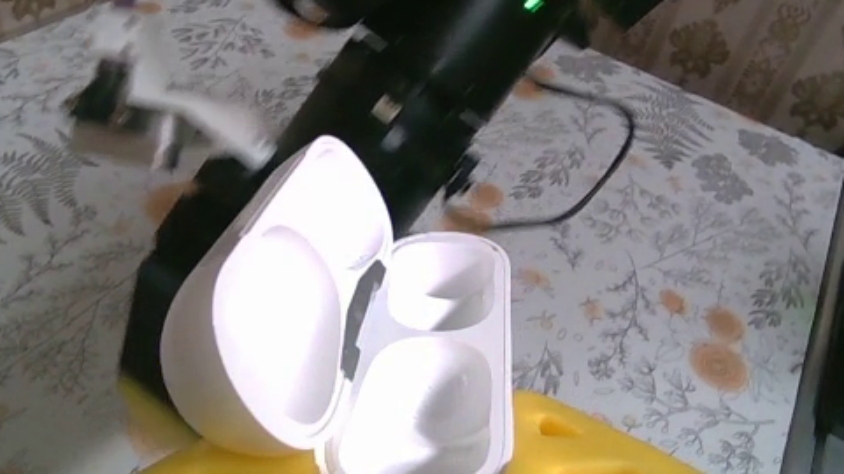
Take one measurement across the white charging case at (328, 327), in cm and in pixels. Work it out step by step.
Real span ≈ 3.8 cm
Edges: (213, 250), (510, 448)
Span in pixels = √((510 - 213)² + (448 - 250)²) = 357 px
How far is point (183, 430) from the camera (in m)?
0.20
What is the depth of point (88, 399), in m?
0.38
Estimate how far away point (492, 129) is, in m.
0.63
